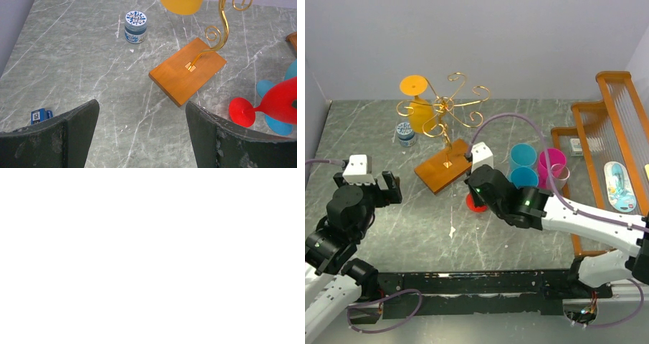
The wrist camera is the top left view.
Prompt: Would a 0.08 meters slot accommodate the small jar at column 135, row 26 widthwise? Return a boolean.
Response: true

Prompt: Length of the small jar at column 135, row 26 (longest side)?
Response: 0.090 meters

